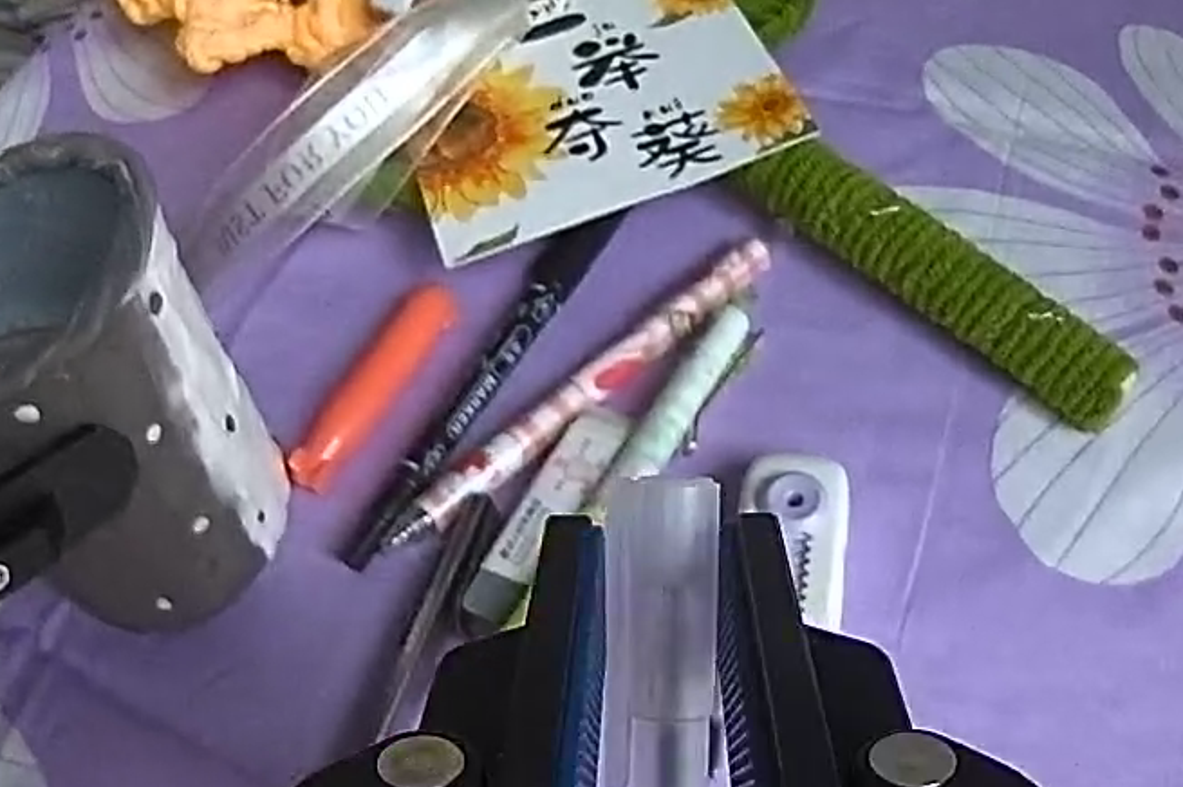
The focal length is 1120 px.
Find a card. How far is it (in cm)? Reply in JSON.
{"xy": [642, 89], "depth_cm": 32.1}
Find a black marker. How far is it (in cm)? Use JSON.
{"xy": [571, 251], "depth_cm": 31.2}
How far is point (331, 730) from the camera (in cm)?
22.5
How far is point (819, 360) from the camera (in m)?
0.29
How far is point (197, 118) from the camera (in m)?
0.38
